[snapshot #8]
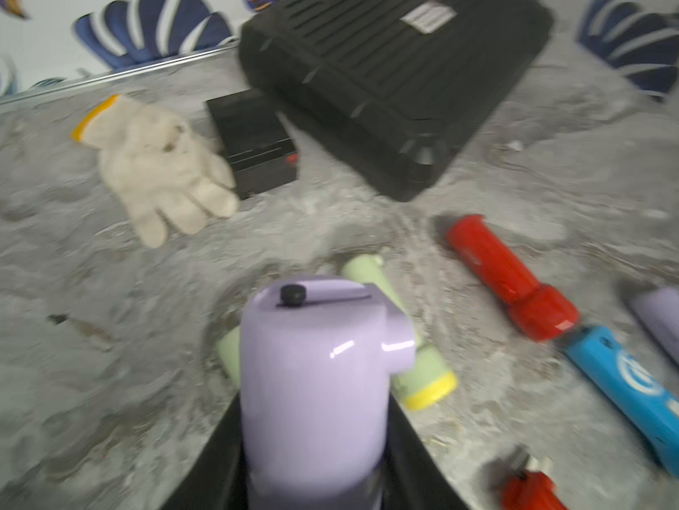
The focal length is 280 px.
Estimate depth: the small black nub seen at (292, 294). 6.9 centimetres
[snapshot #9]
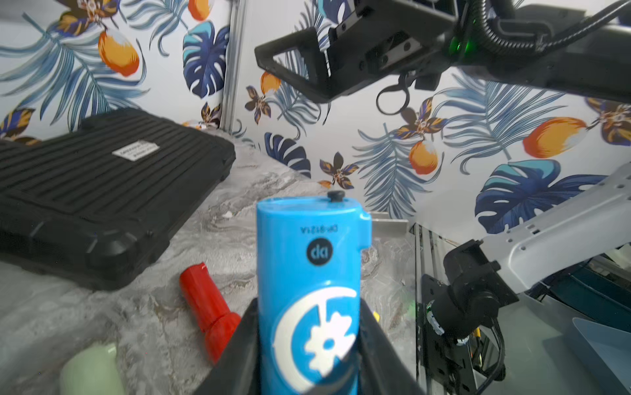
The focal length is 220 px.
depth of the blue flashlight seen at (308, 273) 6.4 centimetres
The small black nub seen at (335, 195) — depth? 8.3 centimetres
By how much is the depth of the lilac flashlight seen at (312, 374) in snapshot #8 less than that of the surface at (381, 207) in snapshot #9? 64.5 centimetres
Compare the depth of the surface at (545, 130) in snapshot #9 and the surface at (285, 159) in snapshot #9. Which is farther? The surface at (285, 159) in snapshot #9
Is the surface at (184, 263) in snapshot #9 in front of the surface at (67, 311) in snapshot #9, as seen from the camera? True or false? False
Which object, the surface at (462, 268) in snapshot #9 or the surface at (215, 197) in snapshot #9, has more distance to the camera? The surface at (215, 197) in snapshot #9
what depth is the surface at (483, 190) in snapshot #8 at 35.7 centimetres
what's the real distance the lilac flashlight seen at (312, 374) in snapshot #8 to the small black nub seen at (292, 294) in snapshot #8 1.8 centimetres
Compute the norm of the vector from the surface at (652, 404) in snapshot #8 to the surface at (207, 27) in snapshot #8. 61.9 centimetres
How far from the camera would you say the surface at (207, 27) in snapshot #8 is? 38.6 centimetres
